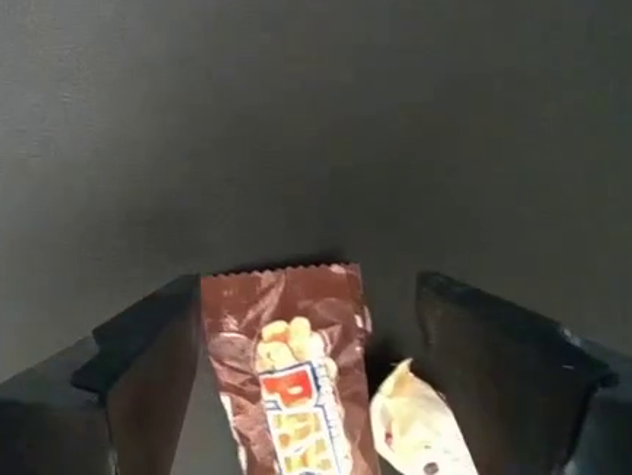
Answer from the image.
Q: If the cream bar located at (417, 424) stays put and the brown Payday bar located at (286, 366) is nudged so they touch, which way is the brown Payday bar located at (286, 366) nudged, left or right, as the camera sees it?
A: right
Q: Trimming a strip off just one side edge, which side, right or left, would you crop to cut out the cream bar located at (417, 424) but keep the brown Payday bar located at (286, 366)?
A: right
